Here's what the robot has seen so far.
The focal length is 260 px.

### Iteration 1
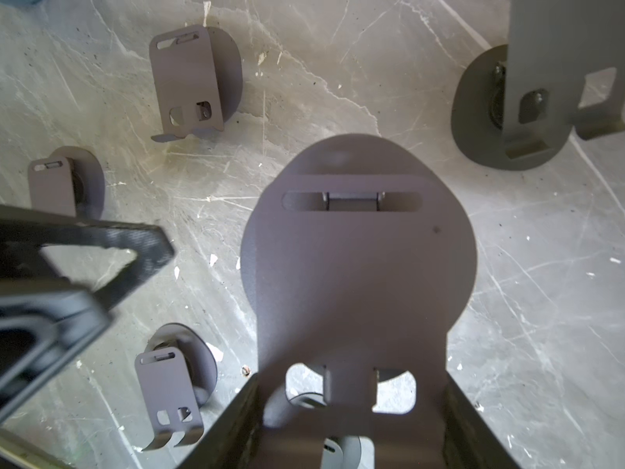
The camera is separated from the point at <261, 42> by 23.6 cm.

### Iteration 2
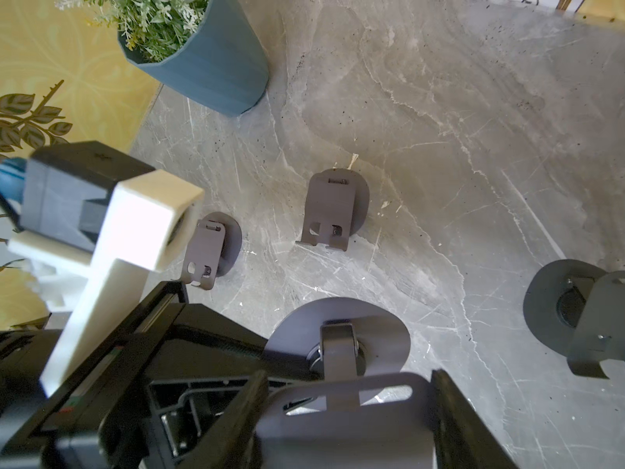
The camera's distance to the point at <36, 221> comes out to 10.1 cm.

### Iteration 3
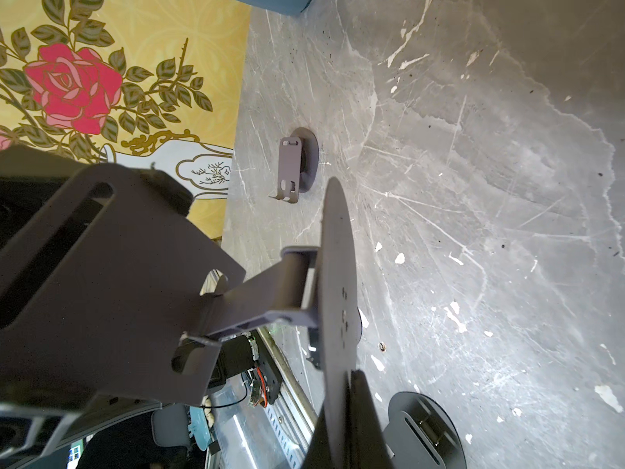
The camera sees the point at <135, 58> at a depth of 50.7 cm.
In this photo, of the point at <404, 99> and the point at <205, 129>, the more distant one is the point at <205, 129>.
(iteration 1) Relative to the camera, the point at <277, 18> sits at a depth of 23.0 cm.
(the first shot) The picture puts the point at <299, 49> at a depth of 22.5 cm.
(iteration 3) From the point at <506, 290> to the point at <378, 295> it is 12.3 cm.
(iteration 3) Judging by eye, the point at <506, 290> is 18.0 cm from the camera.
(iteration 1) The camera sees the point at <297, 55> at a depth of 22.6 cm.
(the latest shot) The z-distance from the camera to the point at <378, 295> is 27.7 cm.
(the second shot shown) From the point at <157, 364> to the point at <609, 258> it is 35.5 cm.
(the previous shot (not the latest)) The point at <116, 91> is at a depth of 50.2 cm.
